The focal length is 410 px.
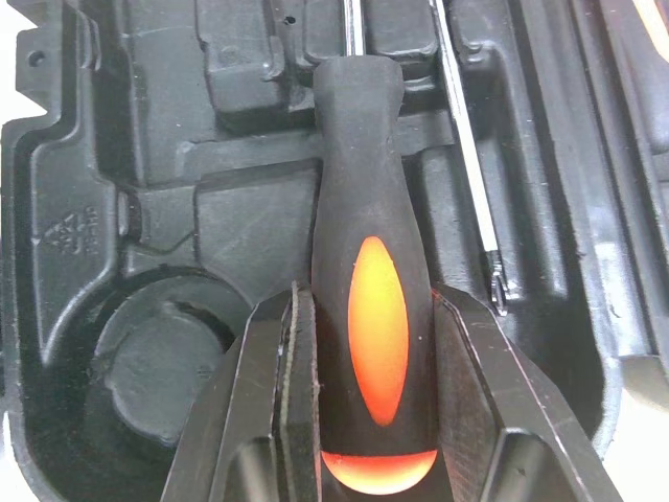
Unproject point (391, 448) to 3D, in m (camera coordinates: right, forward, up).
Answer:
(0.010, 0.077, -0.037)

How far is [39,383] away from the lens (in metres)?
0.10

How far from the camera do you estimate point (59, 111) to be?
11.1 centimetres

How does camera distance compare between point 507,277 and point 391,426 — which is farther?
point 507,277

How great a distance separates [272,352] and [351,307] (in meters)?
0.02

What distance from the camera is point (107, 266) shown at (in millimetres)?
109

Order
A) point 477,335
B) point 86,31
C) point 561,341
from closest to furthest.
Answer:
1. point 477,335
2. point 561,341
3. point 86,31

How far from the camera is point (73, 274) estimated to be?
109 mm

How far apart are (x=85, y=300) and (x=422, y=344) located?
0.287 feet

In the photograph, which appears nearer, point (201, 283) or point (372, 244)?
point (372, 244)

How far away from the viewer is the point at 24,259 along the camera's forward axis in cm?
10.5

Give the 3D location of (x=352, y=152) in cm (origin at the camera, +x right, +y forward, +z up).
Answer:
(0.4, 9.2, 2.2)

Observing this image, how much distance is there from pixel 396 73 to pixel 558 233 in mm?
54

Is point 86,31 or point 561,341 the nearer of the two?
point 561,341

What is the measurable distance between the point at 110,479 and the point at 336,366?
6.9 centimetres

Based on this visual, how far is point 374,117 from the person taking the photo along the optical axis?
9.4 cm

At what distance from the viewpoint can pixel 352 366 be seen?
0.08 meters

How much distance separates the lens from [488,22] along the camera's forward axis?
0.11 m

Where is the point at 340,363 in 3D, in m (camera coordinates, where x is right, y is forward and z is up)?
(0.001, 0.080, -0.022)

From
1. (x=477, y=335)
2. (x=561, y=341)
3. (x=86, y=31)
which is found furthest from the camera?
(x=86, y=31)

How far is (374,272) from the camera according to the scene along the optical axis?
3.24 inches

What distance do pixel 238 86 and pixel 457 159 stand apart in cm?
6.2
